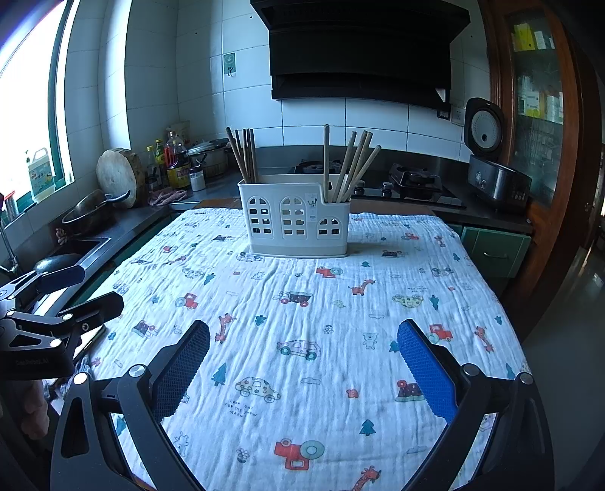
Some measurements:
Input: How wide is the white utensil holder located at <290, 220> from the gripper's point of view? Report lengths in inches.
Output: I'd say 7.2 inches.
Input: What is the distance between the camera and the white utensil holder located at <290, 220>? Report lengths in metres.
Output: It's about 0.398 metres away.
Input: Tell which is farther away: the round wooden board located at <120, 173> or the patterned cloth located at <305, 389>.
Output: The round wooden board is more distant.
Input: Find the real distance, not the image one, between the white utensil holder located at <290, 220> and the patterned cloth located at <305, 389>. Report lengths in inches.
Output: ~10.7 inches
